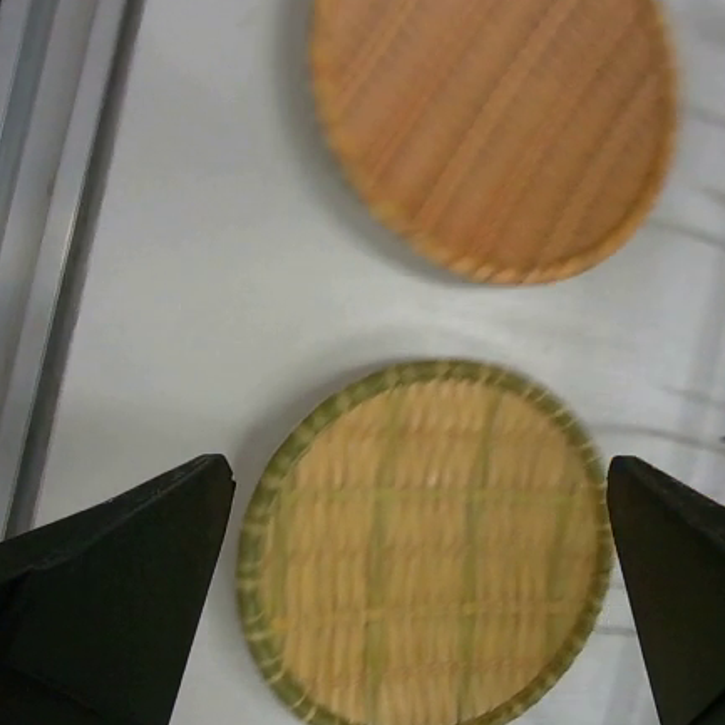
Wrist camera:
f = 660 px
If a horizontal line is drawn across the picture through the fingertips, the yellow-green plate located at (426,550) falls below it.
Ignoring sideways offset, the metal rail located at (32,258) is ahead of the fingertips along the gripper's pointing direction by 0.13 meters.
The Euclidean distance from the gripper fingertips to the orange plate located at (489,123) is 0.20 meters.
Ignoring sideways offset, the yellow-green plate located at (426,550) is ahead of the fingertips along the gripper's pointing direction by 0.05 meters.
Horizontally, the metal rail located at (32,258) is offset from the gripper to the left.
